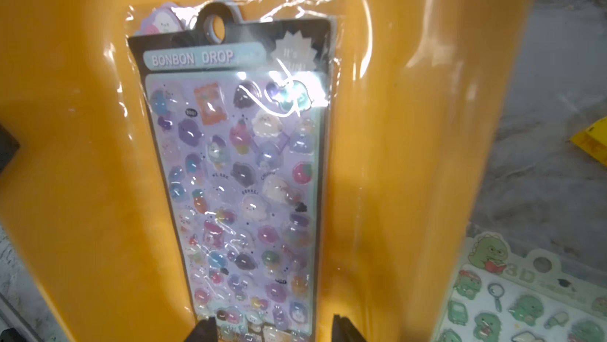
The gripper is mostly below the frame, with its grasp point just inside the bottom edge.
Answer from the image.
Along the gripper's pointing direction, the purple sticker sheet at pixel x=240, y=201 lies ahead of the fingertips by 0.050 m.
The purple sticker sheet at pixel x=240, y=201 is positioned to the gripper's left.
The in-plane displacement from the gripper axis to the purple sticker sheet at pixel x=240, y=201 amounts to 0.019 m to the left and 0.026 m up.
